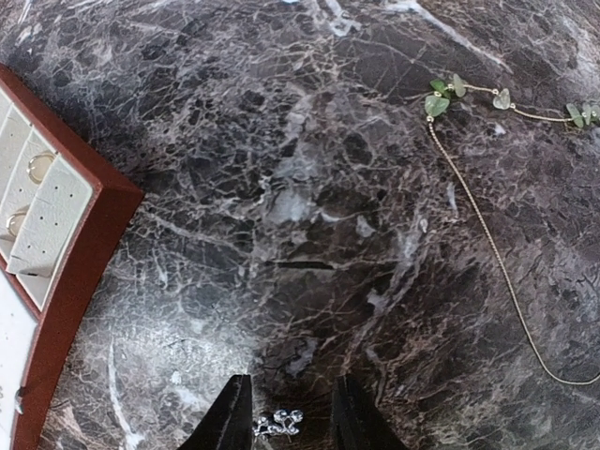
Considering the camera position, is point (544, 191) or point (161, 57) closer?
point (544, 191)

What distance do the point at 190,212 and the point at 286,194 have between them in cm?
3.3

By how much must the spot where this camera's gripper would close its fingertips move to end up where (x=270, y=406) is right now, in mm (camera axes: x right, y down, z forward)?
(-8, 12, 7)

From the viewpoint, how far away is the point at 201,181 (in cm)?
10.6

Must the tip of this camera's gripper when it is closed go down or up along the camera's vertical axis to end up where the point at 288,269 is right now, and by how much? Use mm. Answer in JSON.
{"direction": "up", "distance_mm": 38}

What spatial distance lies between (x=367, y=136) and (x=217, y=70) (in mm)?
59

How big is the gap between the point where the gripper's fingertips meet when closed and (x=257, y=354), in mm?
17

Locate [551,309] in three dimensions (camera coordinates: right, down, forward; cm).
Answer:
(9.4, 3.0, 8.7)

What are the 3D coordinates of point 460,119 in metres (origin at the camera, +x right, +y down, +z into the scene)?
(0.057, -0.036, 0.094)

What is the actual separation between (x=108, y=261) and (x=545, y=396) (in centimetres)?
18.0

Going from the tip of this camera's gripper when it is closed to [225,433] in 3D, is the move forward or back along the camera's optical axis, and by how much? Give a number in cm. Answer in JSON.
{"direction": "back", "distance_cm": 2.9}

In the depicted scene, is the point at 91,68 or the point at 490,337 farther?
the point at 91,68

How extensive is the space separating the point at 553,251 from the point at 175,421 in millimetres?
156

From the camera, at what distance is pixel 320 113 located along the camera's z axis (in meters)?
0.101

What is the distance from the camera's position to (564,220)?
0.087 metres

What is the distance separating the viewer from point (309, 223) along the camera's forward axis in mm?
100

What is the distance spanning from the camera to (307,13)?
10.2 centimetres

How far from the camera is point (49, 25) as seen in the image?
12.3 cm

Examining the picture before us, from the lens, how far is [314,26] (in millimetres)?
102

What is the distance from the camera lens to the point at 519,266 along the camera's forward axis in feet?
0.295

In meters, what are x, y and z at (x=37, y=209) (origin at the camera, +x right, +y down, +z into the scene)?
(-0.094, -0.006, 0.094)

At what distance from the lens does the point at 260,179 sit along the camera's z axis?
10.3cm

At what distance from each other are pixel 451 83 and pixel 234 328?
110 millimetres
